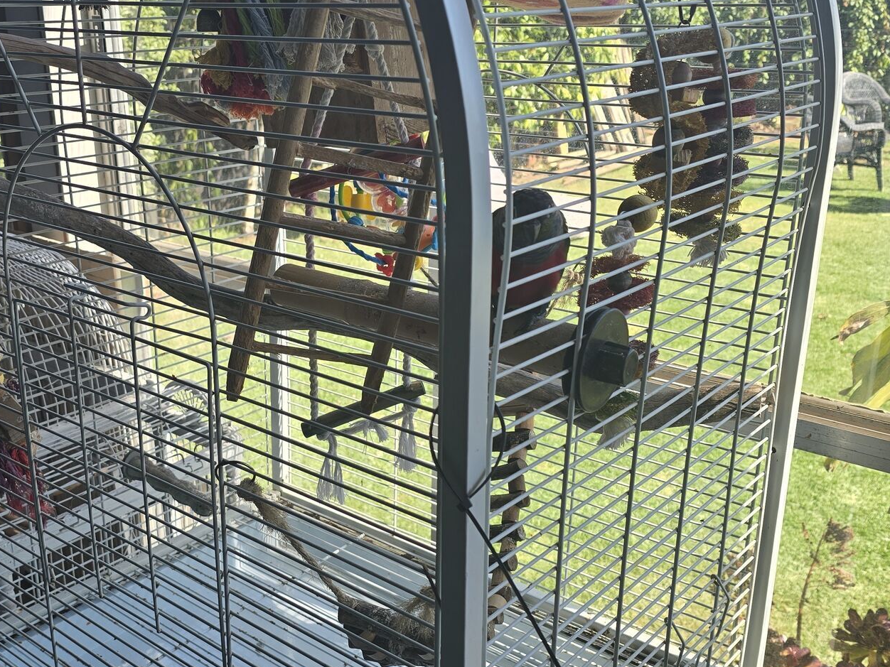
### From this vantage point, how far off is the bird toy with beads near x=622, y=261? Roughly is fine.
About 1.3m.

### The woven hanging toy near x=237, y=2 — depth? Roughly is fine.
About 1.2m from the camera.

